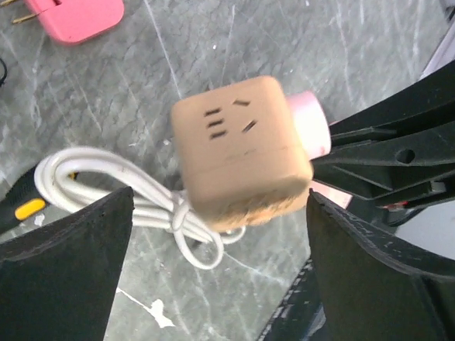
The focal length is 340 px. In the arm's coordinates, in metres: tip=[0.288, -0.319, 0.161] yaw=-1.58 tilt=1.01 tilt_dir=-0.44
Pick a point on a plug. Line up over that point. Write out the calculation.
Plug: at (244, 159)
Going straight down, the gripper lands at: (219, 196)
Offset right in the image ≈ 0.007 m
Offset up in the image ≈ 0.017 m
Image right, in the arm's axes = (cos(yaw), sin(yaw)) = (cos(-1.58), sin(-1.58)) = (-0.009, -1.000)
Image up, in the arm's axes = (-sin(yaw), cos(yaw)) = (1.000, -0.009)
Move = offset right × image right + offset up × image up = 0.007 × (-0.009, -1.000) + 0.017 × (1.000, -0.009) = (0.017, -0.007) m
Target = tip + move = (0.288, -0.319) + (0.017, -0.007) = (0.305, -0.326) m
Distance to move = √(0.017² + (-0.007)²) = 0.018 m
Lined up before moving (within 0.02 m)? 0.018 < 0.02, so yes
